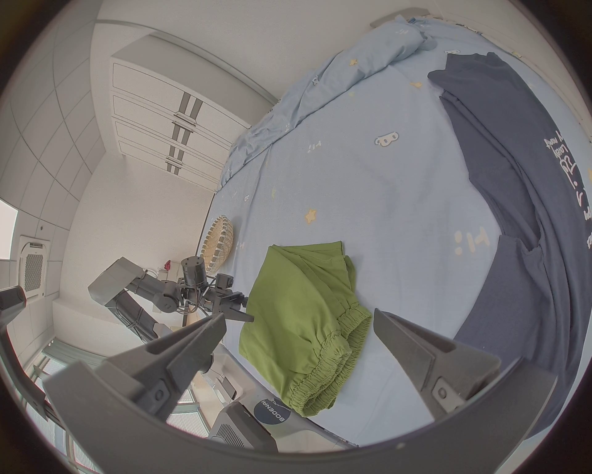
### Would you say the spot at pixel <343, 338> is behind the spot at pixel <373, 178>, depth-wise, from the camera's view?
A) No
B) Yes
A

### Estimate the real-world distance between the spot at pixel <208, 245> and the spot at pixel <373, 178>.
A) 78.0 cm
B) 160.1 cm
A

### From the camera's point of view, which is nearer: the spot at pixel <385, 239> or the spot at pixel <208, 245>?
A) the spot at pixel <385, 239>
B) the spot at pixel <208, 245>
A

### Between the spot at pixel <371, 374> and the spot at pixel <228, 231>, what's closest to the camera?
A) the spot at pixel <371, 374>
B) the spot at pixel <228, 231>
A

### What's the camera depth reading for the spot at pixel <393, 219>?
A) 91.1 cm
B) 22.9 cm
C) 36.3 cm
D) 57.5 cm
B

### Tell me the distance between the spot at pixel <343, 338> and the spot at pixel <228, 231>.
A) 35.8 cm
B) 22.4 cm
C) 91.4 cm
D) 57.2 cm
D

